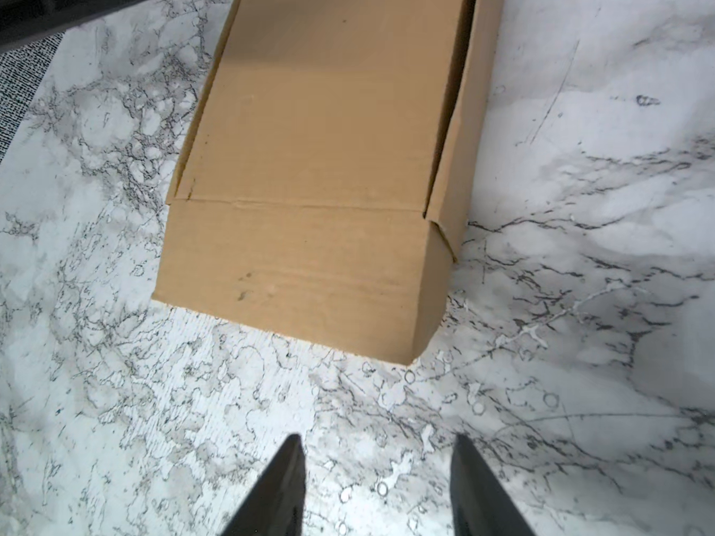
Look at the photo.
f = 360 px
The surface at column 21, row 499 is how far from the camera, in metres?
0.290

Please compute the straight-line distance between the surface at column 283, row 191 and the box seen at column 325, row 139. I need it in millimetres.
28

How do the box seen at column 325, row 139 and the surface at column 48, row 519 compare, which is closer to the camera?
box seen at column 325, row 139

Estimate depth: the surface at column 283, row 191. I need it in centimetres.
15.9

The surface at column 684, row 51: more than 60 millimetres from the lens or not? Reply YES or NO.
YES

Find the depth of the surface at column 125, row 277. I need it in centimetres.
29.4

